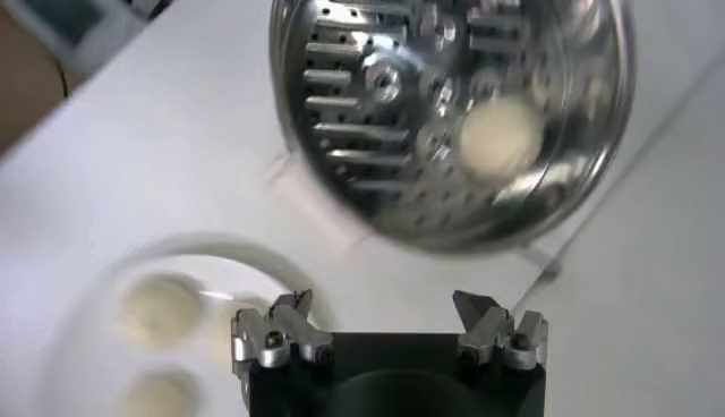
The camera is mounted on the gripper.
When the spot at pixel [434, 305] and the spot at pixel [554, 152] are compared by camera distance, the farther is the spot at pixel [434, 305].
When the spot at pixel [612, 107] and the spot at pixel [206, 56] are compared by camera distance, the farther is the spot at pixel [206, 56].
When the spot at pixel [139, 25] and the spot at pixel [144, 326] are compared by camera distance, the farther is the spot at pixel [139, 25].
The spot at pixel [309, 279] has a depth from the camera of 47.7 centimetres.
Between the spot at pixel [206, 56] and the spot at pixel [309, 279], the distance is 30.0 centimetres.
